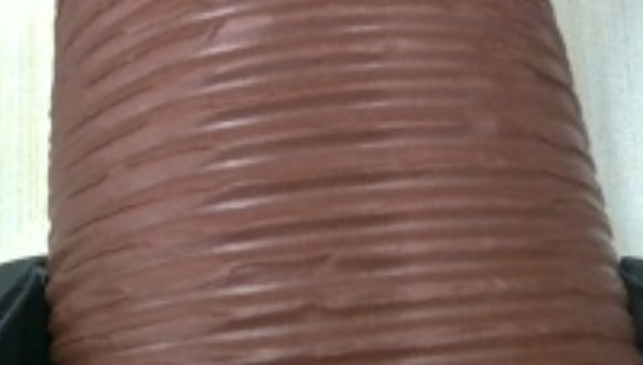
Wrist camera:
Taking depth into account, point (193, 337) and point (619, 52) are 17.4 centimetres apart.
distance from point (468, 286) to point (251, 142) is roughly 2.5 centimetres
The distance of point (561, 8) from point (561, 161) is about 14.3 centimetres.
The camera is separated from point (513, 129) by 7.5 centimetres.
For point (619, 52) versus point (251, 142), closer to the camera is point (251, 142).
